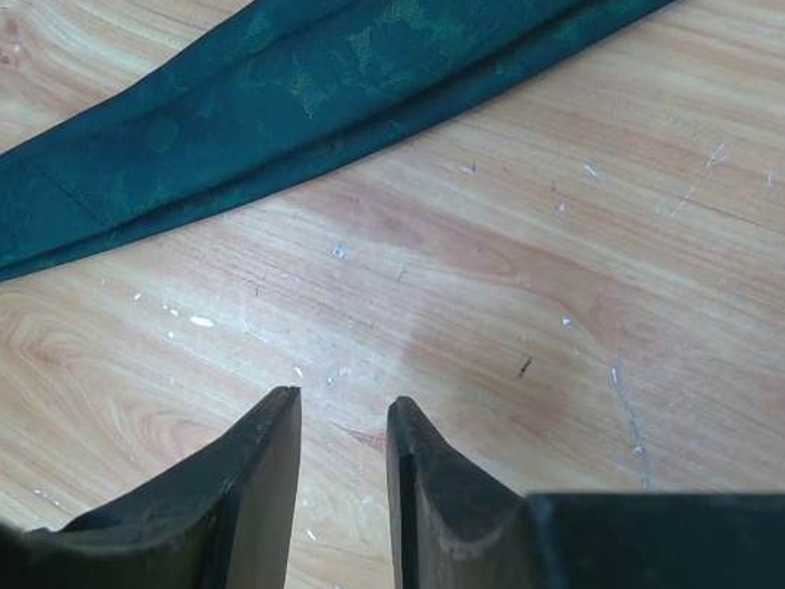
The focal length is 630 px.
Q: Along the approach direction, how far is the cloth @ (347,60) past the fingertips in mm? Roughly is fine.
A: 80 mm
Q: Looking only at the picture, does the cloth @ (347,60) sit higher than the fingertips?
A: yes
